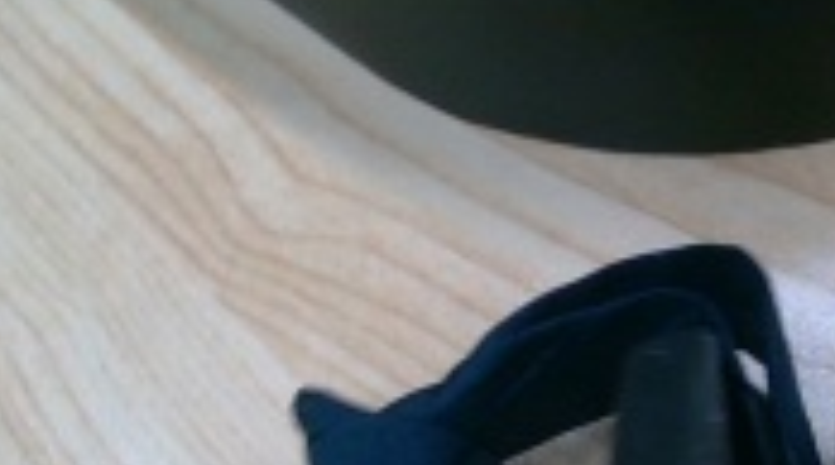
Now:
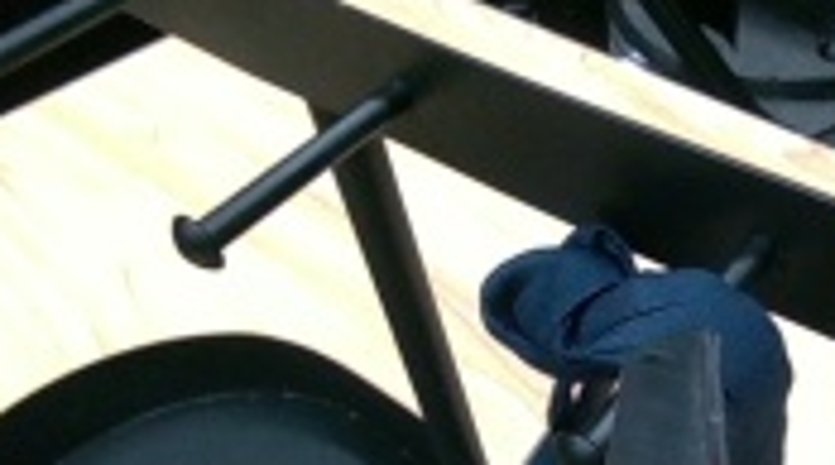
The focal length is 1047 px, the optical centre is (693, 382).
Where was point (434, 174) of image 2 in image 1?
out of view
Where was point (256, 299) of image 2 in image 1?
out of view
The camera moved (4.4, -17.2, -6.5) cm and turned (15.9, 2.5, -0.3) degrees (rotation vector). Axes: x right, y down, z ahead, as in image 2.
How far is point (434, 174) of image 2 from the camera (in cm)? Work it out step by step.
In image 1: out of view, so can't triangulate
Depth: about 45.3 cm
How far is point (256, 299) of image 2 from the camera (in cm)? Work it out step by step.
In image 1: out of view, so can't triangulate
Depth: about 40.5 cm
